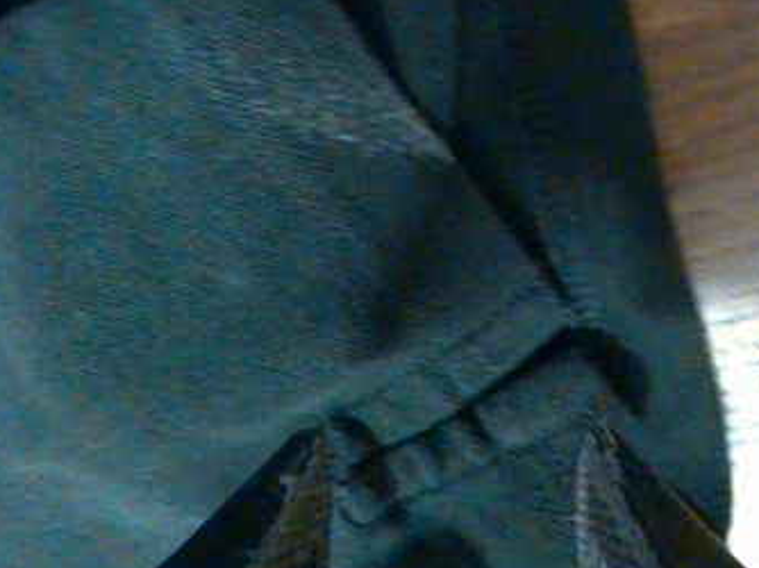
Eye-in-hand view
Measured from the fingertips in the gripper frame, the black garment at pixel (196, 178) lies 1.6 inches left, 1.2 inches up and 1.3 inches forward.
